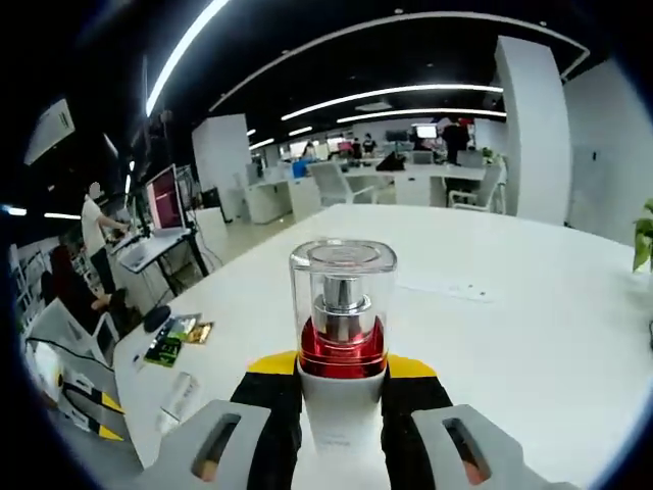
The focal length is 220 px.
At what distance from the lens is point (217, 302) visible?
450 millimetres

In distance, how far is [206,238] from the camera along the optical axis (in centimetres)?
176.0

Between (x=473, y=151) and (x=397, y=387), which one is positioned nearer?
(x=397, y=387)

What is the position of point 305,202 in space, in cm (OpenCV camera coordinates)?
(-46.3, -72.7, 283.0)

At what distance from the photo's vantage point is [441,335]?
0.964 feet

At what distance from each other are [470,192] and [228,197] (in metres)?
4.231

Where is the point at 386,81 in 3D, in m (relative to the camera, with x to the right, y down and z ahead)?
(0.946, -3.597, 3.276)

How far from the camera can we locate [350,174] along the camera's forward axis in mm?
2490

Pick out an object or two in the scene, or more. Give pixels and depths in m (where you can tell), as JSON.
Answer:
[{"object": "pump bottle", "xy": [343, 348], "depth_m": 0.077}, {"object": "white table", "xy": [530, 337]}]

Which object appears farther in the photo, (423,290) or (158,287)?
(158,287)

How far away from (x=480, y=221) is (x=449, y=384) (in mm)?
675

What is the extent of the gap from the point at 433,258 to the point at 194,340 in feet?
1.865

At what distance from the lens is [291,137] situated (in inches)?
201.07

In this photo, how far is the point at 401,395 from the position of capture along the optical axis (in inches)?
2.65

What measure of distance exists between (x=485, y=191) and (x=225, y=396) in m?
2.026

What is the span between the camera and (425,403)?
60 mm

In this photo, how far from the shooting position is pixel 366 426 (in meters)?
0.085

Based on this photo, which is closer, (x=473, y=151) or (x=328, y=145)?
(x=473, y=151)
